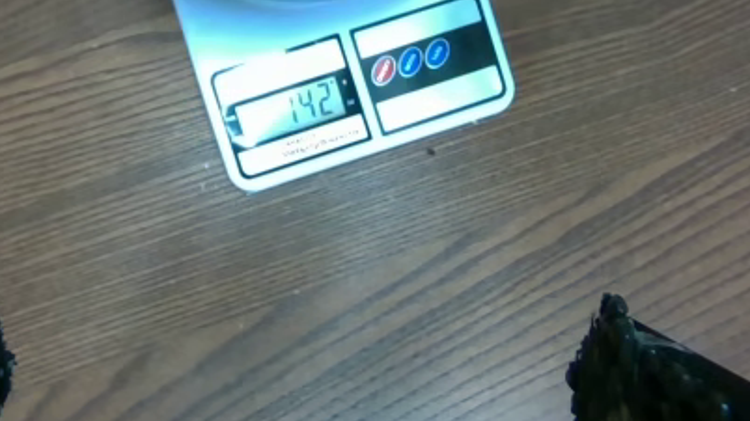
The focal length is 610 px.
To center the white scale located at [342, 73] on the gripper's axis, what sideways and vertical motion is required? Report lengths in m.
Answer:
right: 0.019, down: 0.036
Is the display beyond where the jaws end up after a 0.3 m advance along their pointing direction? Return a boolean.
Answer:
False
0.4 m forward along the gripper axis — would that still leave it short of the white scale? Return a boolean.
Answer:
False
